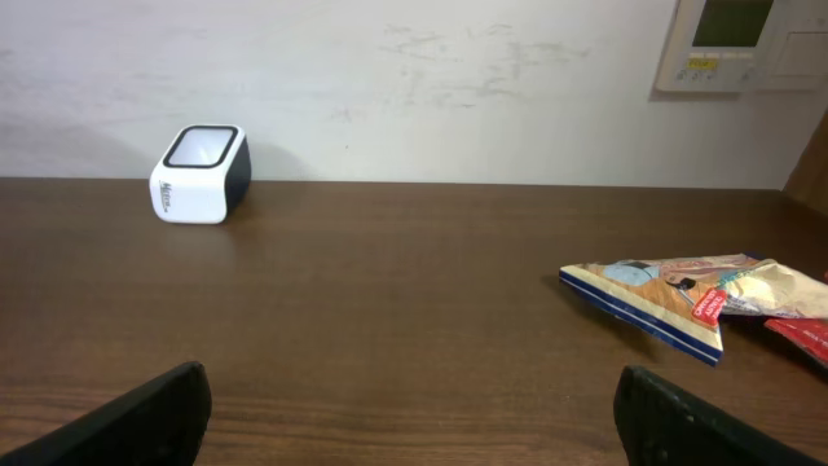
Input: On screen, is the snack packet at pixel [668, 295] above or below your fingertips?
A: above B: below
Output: A
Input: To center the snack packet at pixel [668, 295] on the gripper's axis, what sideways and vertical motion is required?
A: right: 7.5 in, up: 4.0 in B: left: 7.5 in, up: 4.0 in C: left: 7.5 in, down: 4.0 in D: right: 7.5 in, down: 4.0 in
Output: D
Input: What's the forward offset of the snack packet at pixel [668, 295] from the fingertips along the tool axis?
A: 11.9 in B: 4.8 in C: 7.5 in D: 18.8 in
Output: C
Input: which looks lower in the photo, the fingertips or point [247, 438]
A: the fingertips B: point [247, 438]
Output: B
